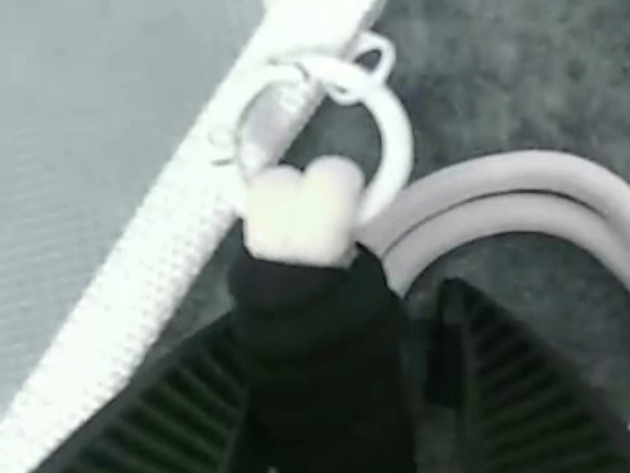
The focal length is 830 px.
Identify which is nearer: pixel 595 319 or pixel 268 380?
pixel 268 380

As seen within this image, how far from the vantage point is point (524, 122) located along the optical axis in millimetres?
150

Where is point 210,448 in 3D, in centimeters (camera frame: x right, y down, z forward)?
(-1.2, 2.4, 9.9)

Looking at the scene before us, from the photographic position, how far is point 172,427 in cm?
10.1

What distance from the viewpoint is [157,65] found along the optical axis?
14.9cm

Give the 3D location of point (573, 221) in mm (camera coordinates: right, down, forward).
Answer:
(45, -2, 141)

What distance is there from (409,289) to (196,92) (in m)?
0.05

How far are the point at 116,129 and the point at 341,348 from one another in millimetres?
71

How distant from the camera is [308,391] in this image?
0.331 ft

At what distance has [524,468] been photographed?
0.298 feet

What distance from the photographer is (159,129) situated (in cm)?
14.9

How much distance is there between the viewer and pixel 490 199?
0.464 feet

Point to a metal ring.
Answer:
(371, 127)

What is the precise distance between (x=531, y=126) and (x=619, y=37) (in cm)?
2.3

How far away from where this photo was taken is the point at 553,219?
0.464ft

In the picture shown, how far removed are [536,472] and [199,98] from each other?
0.292 feet

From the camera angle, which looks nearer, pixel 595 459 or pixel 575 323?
pixel 595 459

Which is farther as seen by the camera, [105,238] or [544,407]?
[105,238]
